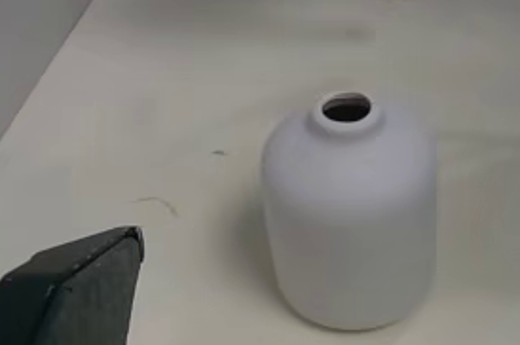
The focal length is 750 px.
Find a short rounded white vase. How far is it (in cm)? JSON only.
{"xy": [350, 211], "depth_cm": 25.6}
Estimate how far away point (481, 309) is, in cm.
30.6
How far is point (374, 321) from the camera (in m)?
0.29
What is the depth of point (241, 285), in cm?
32.3
